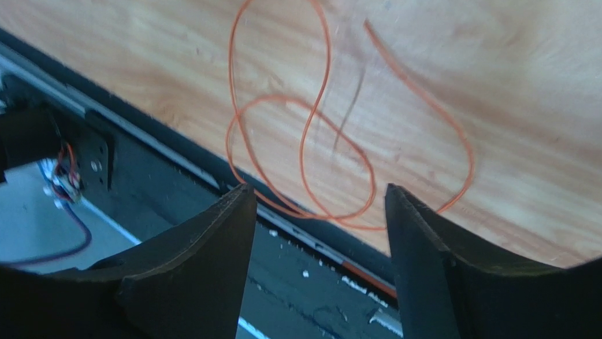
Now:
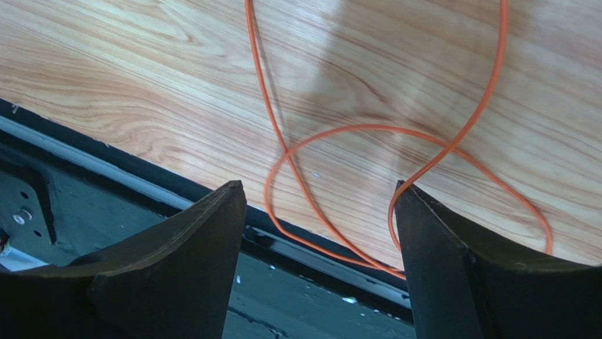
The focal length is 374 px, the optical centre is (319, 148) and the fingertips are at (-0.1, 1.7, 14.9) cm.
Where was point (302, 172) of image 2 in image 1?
[245, 130]
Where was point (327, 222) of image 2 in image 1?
[257, 165]
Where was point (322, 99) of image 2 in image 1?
[253, 83]
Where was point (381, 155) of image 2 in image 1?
[281, 117]
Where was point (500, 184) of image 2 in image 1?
[339, 134]
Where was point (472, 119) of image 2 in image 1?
[321, 92]
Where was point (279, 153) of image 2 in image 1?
[233, 117]
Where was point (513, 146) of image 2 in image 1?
[341, 108]
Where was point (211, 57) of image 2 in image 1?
[206, 62]
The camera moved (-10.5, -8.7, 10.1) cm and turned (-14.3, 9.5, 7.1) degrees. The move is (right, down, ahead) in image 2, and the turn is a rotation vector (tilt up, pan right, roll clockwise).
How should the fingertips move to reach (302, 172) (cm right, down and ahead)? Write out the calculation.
In image 1: (245, 130)
Lens distortion: small
Corrected for the turn = (245, 130) rotated by (14.3, -9.5, -7.1) degrees = (165, 44)
Disparity in x = 165 - 302 = -137 px
Pixels from centre = 165 - 319 = -154 px
Depth = (focal length * move right - pixels from centre * move ahead) / disparity = (374 * (-10.5) - (-154) * 10.1) / (-137) = (-3927 - (-1555.4)) / (-137) = -2371.6 / (-137) = 17.3 cm
Right of the camera = (x - centre x) * depth / focal length = (302 - 319) * 17.3 / 374 = -0.8 cm
Down from the camera = (y - centre y) * depth / focal length = (172 - 148) * 17.3 / 374 = 1.1 cm
From the fingertips = (right, down, depth) - fingertips = (-0.8, 1.1, 17.3) - (-0.1, 1.7, 14.9) = (-0.7, -0.6, 2.4) cm
Between the fingers? no
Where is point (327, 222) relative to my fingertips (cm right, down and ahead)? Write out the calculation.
In image 1: (257, 165)
Lens distortion: small
Corrected for the turn = (257, 165) rotated by (14.3, -9.5, -7.1) degrees = (186, 81)
Disparity in x = 186 - 327 = -141 px
Pixels from centre = 186 - 319 = -133 px
Depth = (focal length * move right - pixels from centre * move ahead) / disparity = (374 * (-10.5) - (-133) * 10.1) / (-141) = (-3927 - (-1343.3)) / (-141) = -2583.7 / (-141) = 18.3 cm
Right of the camera = (x - centre x) * depth / focal length = (327 - 319) * 18.3 / 374 = 0.4 cm
Down from the camera = (y - centre y) * depth / focal length = (222 - 148) * 18.3 / 374 = 3.6 cm
From the fingertips = (right, down, depth) - fingertips = (0.4, 3.6, 18.3) - (-0.1, 1.7, 14.9) = (0.5, 1.9, 3.4) cm
Between the fingers? no
